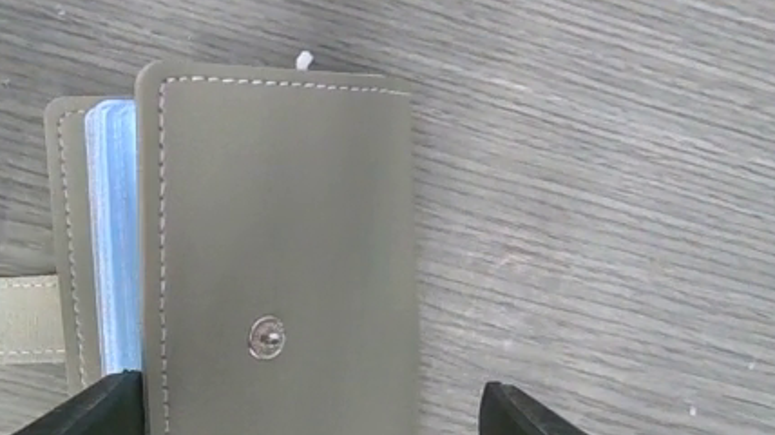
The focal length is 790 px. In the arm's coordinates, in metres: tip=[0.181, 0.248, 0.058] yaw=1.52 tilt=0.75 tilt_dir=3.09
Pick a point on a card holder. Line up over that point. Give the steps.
Card holder: at (283, 328)
Spot straight below the gripper: (306, 386)
Offset right in the picture ≈ -0.005 m
Offset up in the picture ≈ 0.012 m
Picture right, in the arm's axes = (cos(yaw), sin(yaw)) = (cos(1.52), sin(1.52)) = (0.051, 0.999)
Picture up, in the arm's axes = (-sin(yaw), cos(yaw)) = (-0.999, 0.051)
Move = offset right · picture right + offset up · picture up = -0.005 · (0.051, 0.999) + 0.012 · (-0.999, 0.051) = (-0.012, -0.004) m
Goal = tip + move = (0.181, 0.248) + (-0.012, -0.004) = (0.169, 0.244) m
Distance to move = √((-0.012)² + (-0.004)²) = 0.013 m
Lined up before moving (within 0.02 m)? 0.013 < 0.02, so yes
